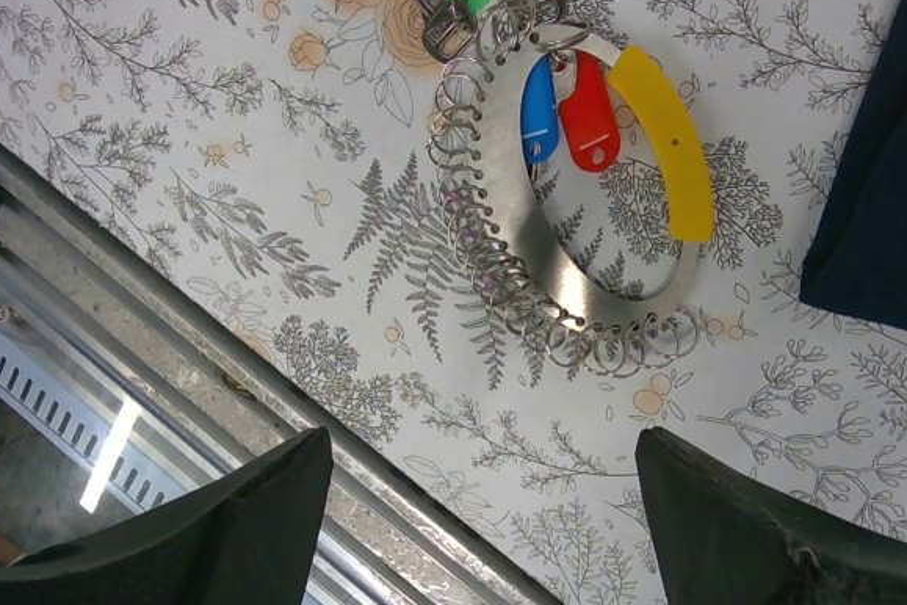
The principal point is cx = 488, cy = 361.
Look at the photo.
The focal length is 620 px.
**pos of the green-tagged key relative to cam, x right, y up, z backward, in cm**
[-0.5, 15.2, -25.7]

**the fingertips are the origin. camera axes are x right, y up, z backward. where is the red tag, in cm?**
[4.0, 12.0, -10.0]

